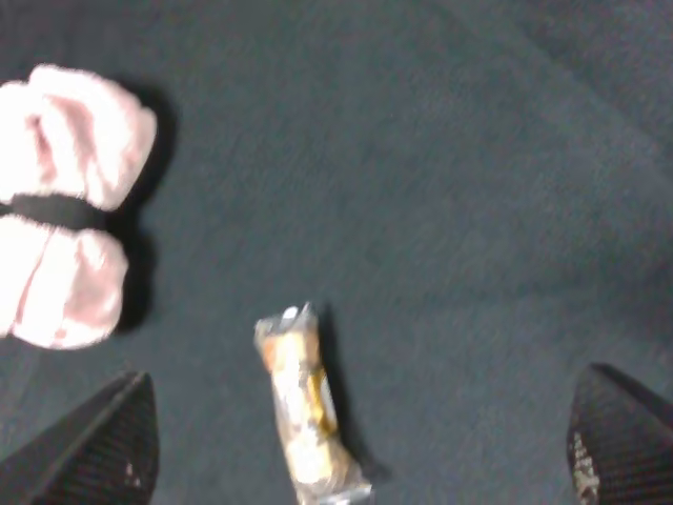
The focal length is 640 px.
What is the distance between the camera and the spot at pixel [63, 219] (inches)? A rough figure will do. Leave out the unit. 16
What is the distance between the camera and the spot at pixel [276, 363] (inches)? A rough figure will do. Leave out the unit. 17
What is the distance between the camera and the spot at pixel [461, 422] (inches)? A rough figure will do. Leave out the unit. 17
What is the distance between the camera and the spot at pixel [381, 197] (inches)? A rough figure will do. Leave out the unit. 18
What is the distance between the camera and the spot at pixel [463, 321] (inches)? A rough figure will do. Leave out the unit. 17
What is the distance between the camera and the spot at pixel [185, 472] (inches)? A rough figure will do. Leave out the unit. 18
